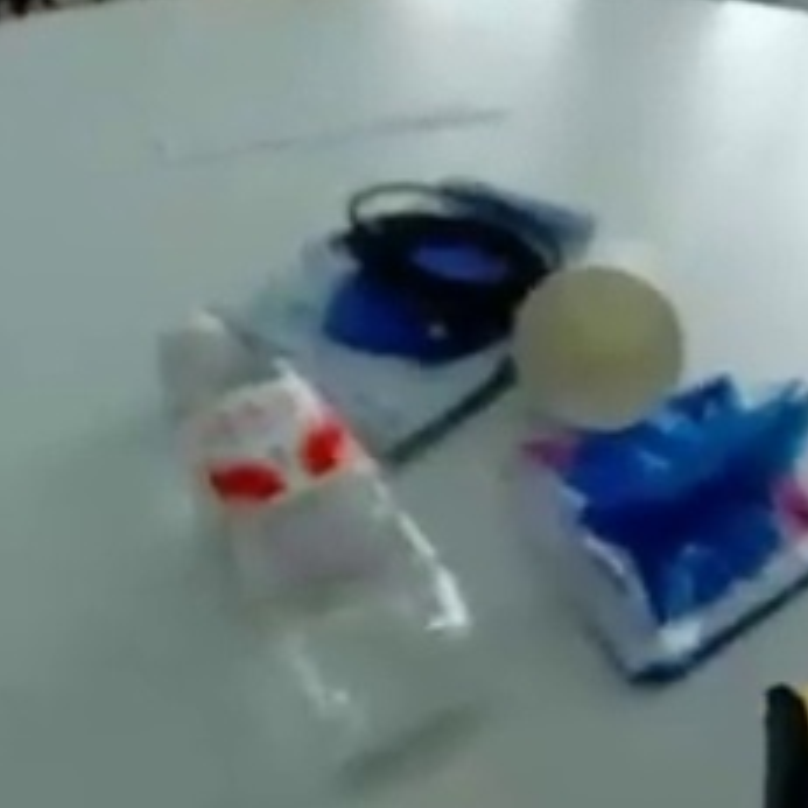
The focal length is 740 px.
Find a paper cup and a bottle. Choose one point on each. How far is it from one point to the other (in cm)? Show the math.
Paper cup: pixel (599, 351), depth ≈ 28.6 cm
Bottle: pixel (372, 631), depth ≈ 23.7 cm
Difference across the image ≈ 13.4 cm
Depth difference = 28.6 − 23.7 = 4.9 cm
Distance = √(difference across the image² + depth difference²) = √(13.4² + 4.9²) = 14.3 cm
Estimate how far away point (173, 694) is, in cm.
21.6
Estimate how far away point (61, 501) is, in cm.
27.3
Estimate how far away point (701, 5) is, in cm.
125.3
